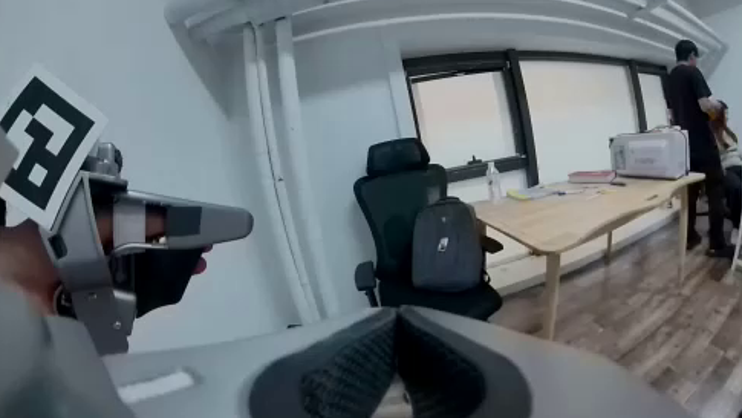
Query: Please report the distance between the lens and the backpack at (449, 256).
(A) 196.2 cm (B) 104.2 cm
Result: B
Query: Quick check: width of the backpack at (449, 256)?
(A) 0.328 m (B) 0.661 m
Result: A
